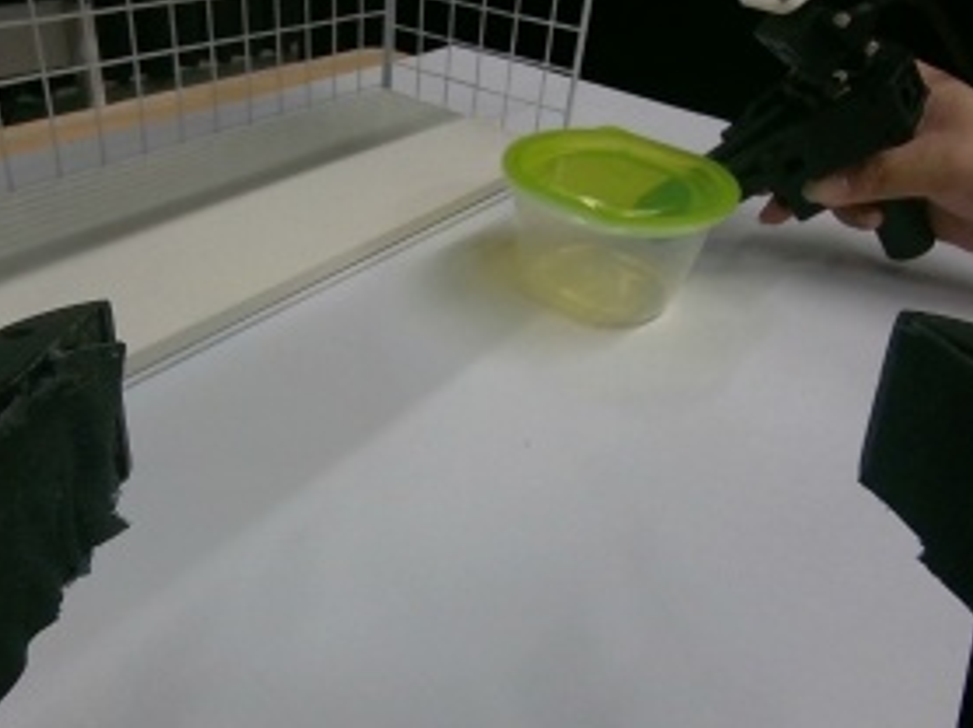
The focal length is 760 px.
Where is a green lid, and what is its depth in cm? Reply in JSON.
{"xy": [631, 183], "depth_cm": 39.0}
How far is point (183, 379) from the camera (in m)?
0.293
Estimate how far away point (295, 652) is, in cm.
20.3
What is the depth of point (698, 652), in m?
0.213
